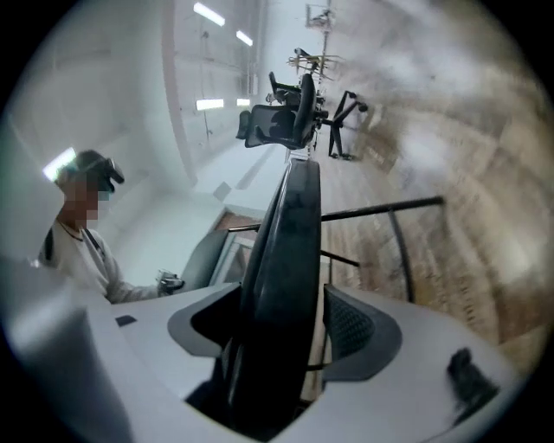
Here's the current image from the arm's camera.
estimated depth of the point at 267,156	407.1 centimeters
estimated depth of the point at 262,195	223.5 centimeters
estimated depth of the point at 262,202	212.0 centimeters
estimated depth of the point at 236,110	433.3 centimeters
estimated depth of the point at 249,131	128.1 centimeters
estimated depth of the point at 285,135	115.4 centimeters
